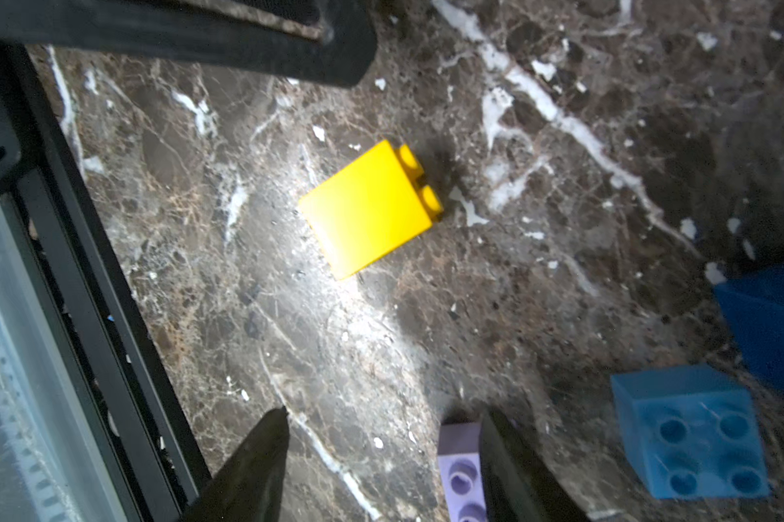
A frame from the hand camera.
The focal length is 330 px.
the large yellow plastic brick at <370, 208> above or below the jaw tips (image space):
Above.
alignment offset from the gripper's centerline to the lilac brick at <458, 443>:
3.2 cm right; 4.0 cm down.
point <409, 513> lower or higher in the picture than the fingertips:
Lower.
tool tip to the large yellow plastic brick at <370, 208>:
6.3 cm.
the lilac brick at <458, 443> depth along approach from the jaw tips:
2.1 cm.
